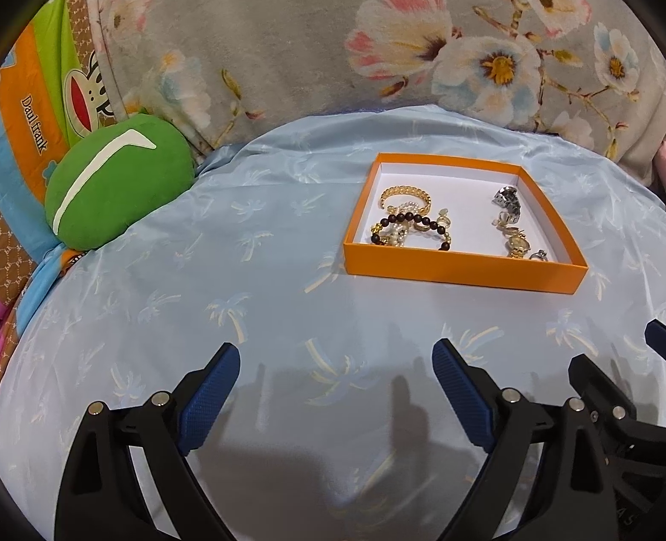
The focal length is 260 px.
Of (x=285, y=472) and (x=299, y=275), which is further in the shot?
(x=299, y=275)

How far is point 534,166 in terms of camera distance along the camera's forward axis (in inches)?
11.20

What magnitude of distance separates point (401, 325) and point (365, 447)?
8.4 cm

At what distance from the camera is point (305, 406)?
0.134 metres

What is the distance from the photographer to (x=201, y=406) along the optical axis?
68mm

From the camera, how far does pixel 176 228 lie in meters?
0.317

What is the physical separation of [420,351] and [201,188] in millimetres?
385

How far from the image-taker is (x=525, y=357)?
0.426 ft

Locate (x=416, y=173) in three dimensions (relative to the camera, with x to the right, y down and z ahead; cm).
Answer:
(11.5, -13.2, 32.9)

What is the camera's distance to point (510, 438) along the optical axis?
0.144 feet

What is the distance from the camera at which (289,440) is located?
4.68 inches

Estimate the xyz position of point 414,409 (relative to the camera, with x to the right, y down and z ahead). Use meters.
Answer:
(0.044, 0.076, 0.124)

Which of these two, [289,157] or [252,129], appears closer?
[289,157]

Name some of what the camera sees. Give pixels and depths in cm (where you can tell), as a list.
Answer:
- silver watch (507, 201): 24.6 cm
- dark bead bracelet (409, 224)
- green cushion (117, 184): 33.7 cm
- small ring (540, 255)
- gold chain bracelet (405, 195)
- orange box (458, 271): 17.7 cm

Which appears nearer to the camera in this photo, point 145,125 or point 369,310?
point 369,310

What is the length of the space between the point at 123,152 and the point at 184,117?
150mm

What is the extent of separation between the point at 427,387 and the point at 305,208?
23.9cm

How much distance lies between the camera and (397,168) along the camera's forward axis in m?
0.332
